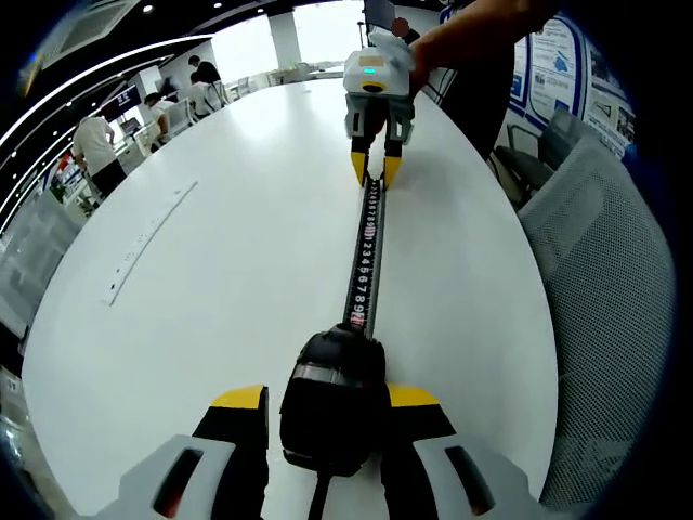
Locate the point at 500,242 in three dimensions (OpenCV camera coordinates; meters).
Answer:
(0.204, -0.040, 0.226)

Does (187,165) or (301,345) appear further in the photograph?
(187,165)

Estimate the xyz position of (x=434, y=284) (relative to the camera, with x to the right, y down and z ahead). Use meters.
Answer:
(0.095, 0.009, 0.203)

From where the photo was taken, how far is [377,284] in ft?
0.685

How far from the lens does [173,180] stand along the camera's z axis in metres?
0.423

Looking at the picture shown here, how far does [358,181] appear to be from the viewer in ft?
0.971

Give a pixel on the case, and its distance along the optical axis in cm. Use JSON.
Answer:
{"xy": [332, 401], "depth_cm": 8.6}

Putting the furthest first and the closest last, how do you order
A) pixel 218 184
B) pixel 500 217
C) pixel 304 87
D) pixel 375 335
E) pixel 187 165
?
pixel 304 87 → pixel 187 165 → pixel 218 184 → pixel 500 217 → pixel 375 335

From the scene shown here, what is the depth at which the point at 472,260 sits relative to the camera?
0.214 metres

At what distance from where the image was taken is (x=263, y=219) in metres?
0.281

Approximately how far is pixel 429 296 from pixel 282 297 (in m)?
0.137

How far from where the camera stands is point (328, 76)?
213.7 cm

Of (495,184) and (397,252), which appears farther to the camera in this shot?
(495,184)

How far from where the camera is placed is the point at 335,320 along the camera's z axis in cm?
19.3

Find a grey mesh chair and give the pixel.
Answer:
(612, 325)

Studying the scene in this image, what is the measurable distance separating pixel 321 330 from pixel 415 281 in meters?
0.098

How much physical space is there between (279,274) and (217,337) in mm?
89

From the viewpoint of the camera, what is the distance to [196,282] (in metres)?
0.232

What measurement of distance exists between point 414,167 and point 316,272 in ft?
0.819
